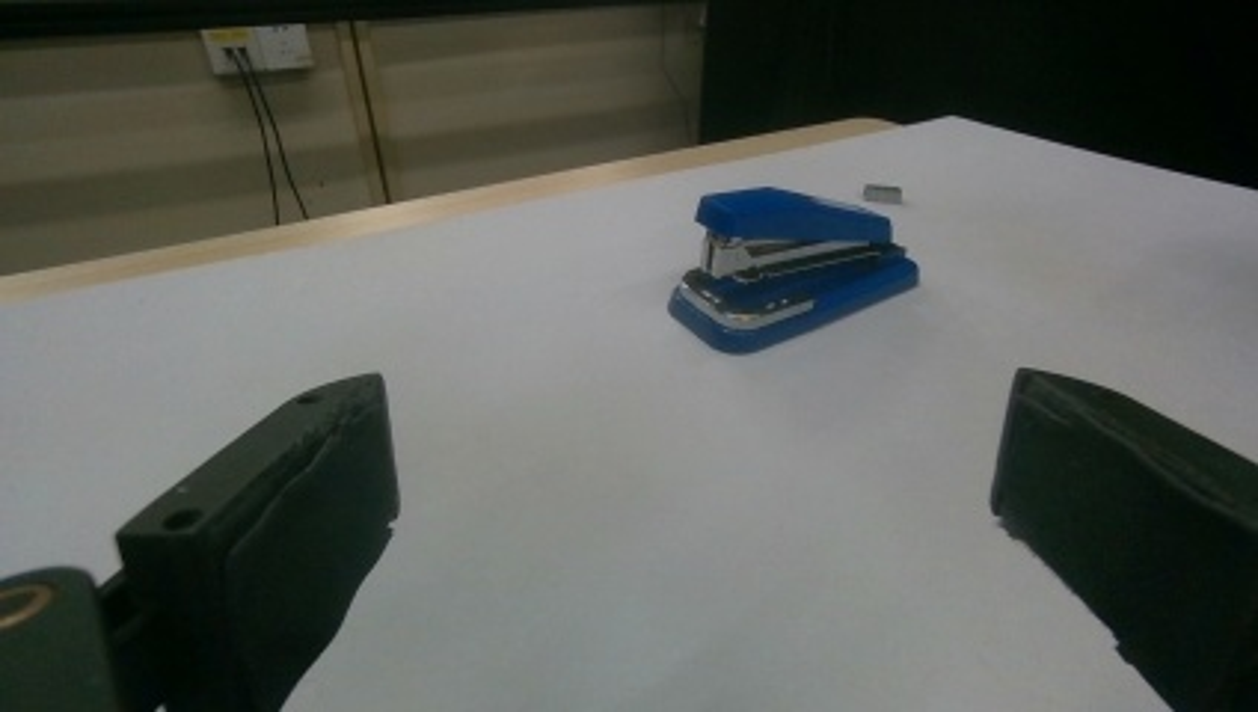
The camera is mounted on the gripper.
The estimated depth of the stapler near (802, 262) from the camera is 12 inches.
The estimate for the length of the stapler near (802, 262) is 4 inches.
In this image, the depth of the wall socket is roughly 47 inches.
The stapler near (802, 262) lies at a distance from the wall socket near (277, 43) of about 51 inches.
